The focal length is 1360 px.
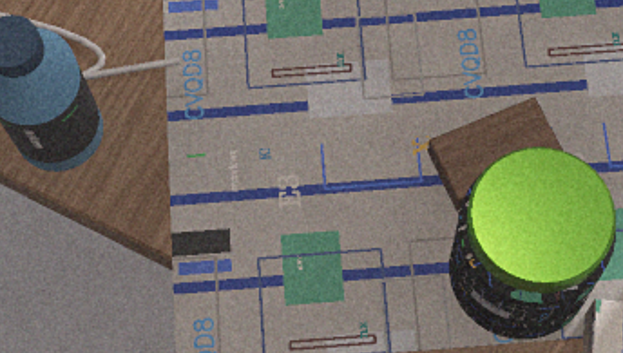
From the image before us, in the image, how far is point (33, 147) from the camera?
0.773 meters

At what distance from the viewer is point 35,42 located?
702 millimetres

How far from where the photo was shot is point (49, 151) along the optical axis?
77.8cm

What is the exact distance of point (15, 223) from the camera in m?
1.469
